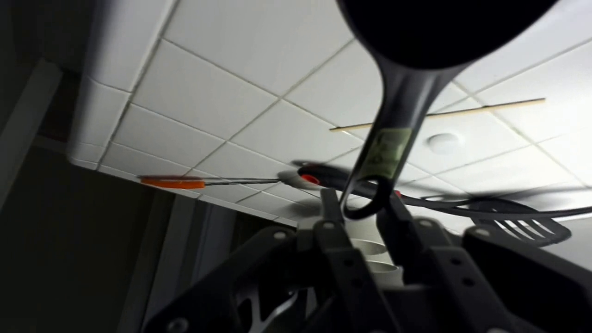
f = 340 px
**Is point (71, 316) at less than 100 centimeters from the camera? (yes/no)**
No

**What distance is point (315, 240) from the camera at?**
Roughly 12.3 centimeters

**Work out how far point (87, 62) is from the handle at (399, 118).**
Roughly 28.8 centimeters

